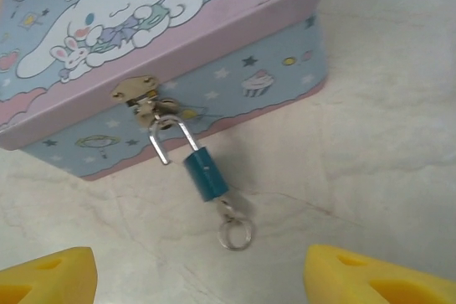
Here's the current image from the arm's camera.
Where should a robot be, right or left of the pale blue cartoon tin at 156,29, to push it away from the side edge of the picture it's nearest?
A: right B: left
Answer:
B
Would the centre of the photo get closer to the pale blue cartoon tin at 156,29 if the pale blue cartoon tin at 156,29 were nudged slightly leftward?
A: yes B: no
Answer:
B
